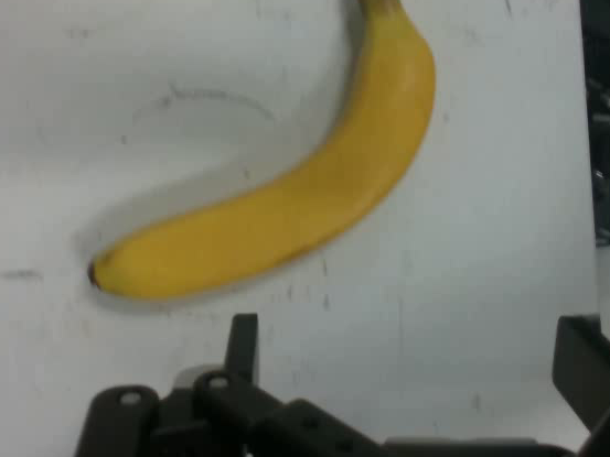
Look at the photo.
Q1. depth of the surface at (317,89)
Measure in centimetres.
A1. 31.6

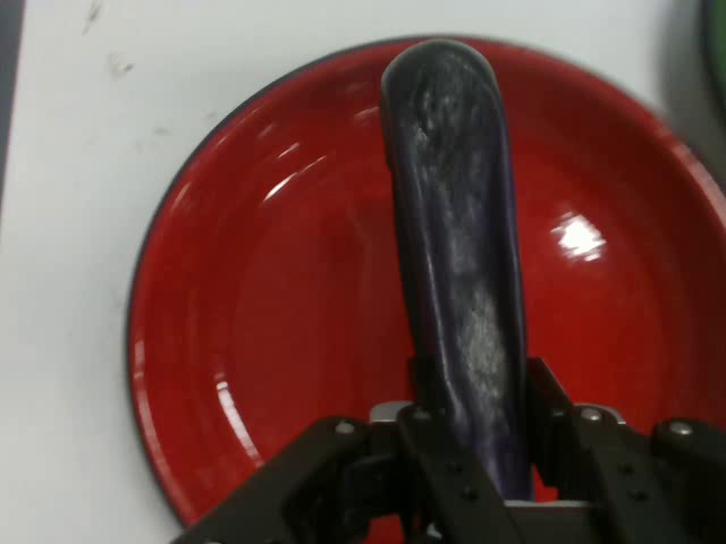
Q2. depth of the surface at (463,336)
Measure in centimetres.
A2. 17.0

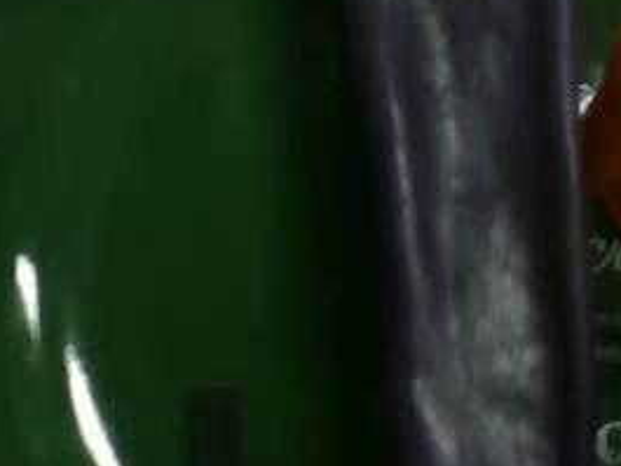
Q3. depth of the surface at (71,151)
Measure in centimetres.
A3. 24.3

